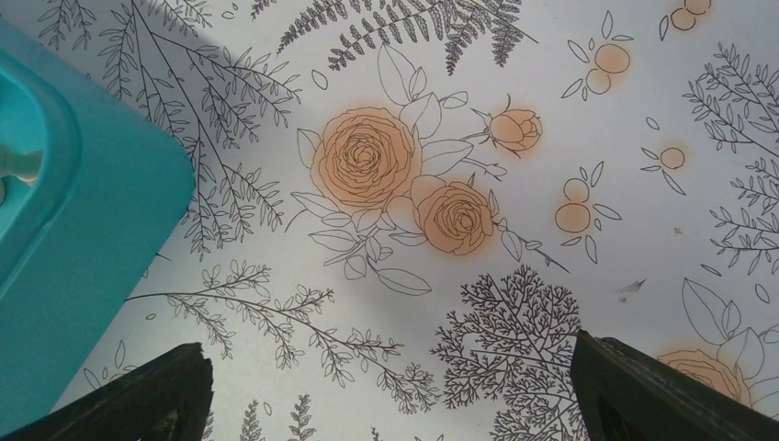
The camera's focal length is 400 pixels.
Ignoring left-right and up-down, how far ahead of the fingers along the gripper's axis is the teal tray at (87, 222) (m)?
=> 0.027 m.
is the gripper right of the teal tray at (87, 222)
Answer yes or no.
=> Yes.
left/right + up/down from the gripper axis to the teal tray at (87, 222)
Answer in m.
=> Left: 0.090 m, up: 0.024 m.
